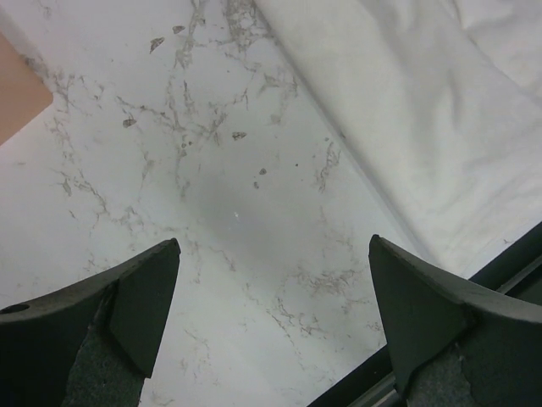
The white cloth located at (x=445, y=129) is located 0.193 m from the end effector's fingertips.
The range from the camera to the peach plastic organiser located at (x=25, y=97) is 0.229 m.
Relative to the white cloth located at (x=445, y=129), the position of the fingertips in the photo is lower.
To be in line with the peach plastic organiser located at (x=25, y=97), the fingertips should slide 0.173 m to the left.
